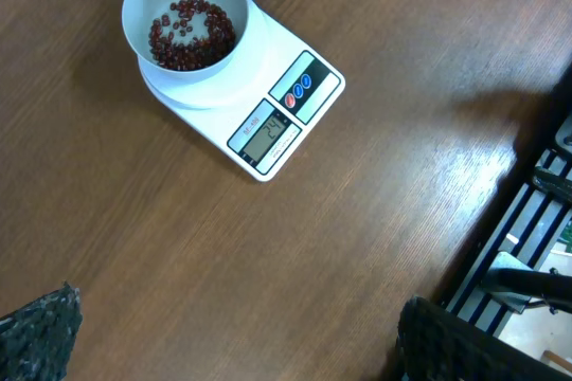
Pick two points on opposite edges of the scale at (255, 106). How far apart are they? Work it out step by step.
Actual size ≈ 15.3 cm
Edges: (196, 130), (280, 25)
Apparent size = sqrt((280 - 196)^2 + (130 - 25)^2) = 134 px
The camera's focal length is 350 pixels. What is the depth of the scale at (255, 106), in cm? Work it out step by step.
Distance = focal length * actual size / apparent size = 350 * 15.3 / 134 = 40.0 cm
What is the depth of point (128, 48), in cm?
41.0
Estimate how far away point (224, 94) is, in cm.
36.5
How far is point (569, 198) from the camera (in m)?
0.36
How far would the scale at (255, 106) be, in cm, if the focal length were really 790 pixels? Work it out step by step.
Distance = focal length * actual size / apparent size = 790 * 15.3 / 134 = 90.2 cm
